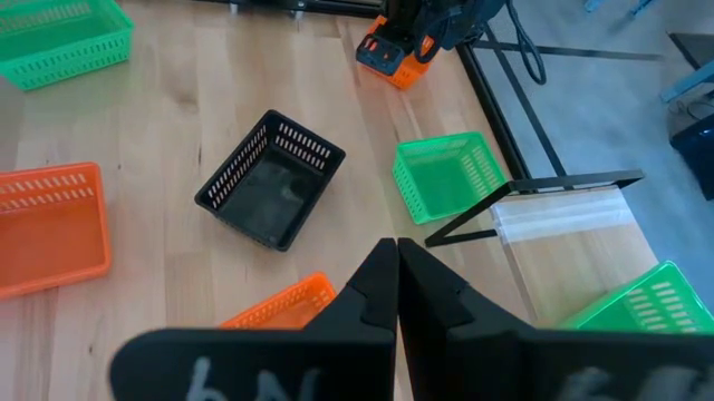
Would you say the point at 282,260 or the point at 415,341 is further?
the point at 282,260

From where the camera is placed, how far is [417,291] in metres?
0.08

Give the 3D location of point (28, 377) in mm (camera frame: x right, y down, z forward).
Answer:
(-288, 156, 317)

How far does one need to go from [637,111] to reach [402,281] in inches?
103.06

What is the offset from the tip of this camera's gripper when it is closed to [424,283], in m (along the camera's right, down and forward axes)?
(0.004, -0.001, -0.033)

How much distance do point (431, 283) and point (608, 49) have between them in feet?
9.58

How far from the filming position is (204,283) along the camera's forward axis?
39.4 centimetres

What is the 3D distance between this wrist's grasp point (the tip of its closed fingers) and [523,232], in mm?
306

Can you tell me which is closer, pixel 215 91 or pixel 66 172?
pixel 66 172

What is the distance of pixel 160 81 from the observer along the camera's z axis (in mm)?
484

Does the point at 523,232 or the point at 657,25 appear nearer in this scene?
the point at 523,232

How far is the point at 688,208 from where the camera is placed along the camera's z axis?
181.3 cm

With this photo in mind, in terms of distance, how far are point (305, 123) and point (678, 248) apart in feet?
6.45

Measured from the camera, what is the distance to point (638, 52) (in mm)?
2410

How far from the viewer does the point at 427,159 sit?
55.3cm

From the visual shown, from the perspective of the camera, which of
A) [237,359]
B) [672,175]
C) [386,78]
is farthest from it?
[672,175]

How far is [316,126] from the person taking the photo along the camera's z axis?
530 millimetres

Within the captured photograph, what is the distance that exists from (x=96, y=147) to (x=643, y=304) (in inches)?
25.12

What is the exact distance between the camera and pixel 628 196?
1729mm

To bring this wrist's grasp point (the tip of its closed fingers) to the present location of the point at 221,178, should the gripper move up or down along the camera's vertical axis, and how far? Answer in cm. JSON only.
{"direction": "up", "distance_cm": 4.2}

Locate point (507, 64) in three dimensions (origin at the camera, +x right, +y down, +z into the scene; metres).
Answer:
(0.798, -0.719, 1.908)

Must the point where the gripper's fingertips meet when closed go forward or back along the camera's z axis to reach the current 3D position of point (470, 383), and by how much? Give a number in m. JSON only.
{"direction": "back", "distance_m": 0.058}

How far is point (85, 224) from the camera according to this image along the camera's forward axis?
37.9cm

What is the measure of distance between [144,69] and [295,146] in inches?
9.00

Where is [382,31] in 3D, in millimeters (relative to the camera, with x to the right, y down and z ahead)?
(33, -215, 461)

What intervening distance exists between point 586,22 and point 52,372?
3.04 m

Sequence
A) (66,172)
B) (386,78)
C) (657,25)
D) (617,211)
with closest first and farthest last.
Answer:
(66,172), (617,211), (386,78), (657,25)
